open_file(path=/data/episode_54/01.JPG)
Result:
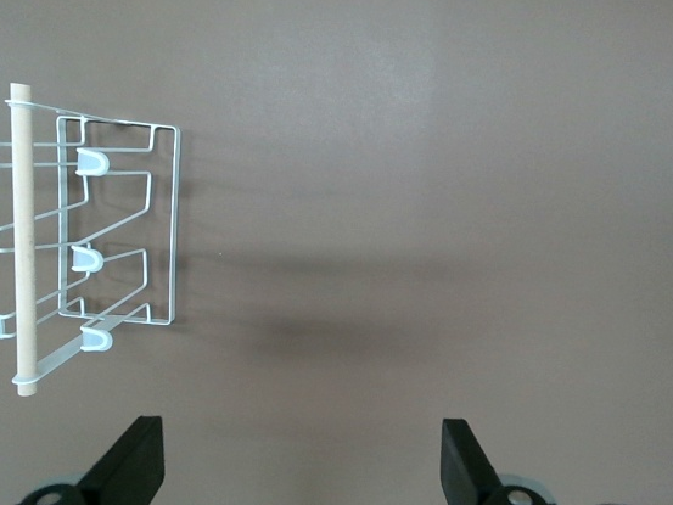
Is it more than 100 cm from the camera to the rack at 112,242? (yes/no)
No.
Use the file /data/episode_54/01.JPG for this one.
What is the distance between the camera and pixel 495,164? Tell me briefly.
52.0 cm, roughly.
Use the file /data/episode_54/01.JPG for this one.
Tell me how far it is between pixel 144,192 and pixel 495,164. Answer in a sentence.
My estimate is 39.5 cm.
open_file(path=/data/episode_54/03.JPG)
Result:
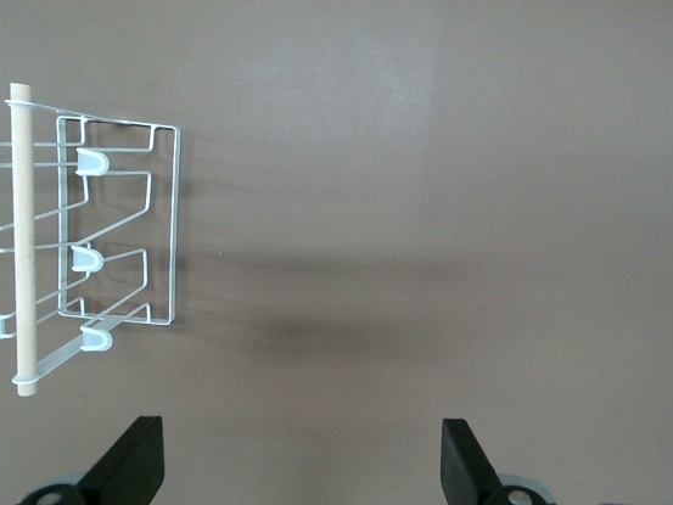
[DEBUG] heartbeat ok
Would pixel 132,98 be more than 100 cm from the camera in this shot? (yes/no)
No.
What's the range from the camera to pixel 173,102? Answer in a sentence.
Its depth is about 51.1 cm.
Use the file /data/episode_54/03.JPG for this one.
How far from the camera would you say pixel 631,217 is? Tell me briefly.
About 53.0 cm.
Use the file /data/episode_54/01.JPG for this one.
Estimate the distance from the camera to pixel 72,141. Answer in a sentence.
Pixel 72,141 sits about 51.9 cm away.
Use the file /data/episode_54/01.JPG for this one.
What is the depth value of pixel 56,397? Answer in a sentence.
That's 58.0 cm.
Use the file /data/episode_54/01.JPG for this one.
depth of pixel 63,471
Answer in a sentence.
It's roughly 60.0 cm from the lens.
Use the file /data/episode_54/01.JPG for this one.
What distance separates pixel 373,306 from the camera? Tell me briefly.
Roughly 55.4 cm.
